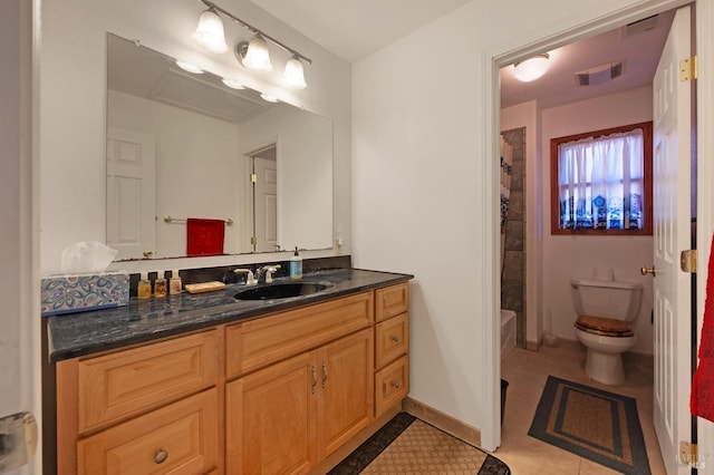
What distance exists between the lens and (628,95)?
8.80 ft

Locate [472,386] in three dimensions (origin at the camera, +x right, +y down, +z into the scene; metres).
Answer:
(0.64, 0.83, 1.73)

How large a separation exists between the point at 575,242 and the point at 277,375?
299 cm

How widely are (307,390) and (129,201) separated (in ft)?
3.74

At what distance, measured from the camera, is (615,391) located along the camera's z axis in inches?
85.4

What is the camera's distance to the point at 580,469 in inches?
59.1

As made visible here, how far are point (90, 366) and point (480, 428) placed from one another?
177cm

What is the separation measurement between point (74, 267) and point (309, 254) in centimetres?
120

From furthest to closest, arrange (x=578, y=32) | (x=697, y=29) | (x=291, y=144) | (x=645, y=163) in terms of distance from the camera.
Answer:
(x=645, y=163)
(x=291, y=144)
(x=578, y=32)
(x=697, y=29)

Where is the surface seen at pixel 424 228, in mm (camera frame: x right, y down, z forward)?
(417, -59, 1912)

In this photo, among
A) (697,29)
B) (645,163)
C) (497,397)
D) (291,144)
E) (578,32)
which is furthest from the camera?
(645,163)

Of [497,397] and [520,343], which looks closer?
[497,397]

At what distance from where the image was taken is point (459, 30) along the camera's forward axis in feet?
5.72

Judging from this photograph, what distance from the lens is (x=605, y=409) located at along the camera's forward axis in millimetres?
1963

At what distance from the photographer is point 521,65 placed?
2143 mm

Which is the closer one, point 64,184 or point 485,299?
point 64,184

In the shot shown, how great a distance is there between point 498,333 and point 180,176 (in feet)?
6.01

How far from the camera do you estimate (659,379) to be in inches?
63.1

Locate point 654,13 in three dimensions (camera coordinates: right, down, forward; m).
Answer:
(1.22, -0.92, 1.27)

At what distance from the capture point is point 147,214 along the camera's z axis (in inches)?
55.7

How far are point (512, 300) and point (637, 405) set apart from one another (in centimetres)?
120

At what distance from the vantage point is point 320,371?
1406 millimetres

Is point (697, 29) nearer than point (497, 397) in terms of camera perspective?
Yes
